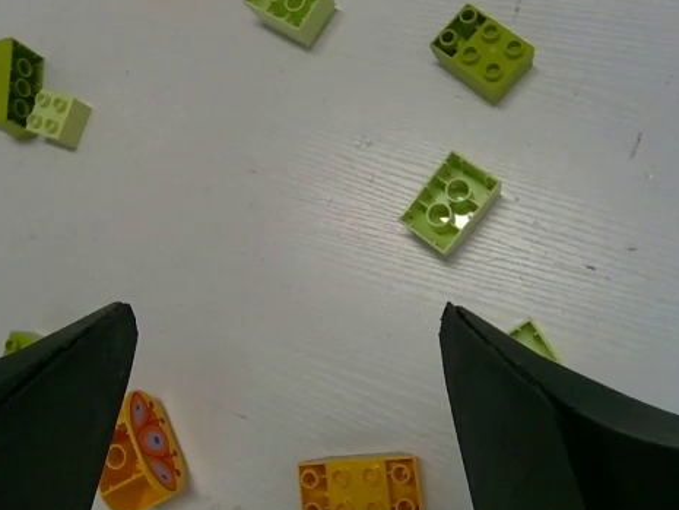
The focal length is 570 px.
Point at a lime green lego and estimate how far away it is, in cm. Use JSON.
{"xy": [475, 47], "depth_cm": 30.8}
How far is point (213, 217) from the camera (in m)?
0.365
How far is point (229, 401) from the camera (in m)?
0.341
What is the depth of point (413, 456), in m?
0.287
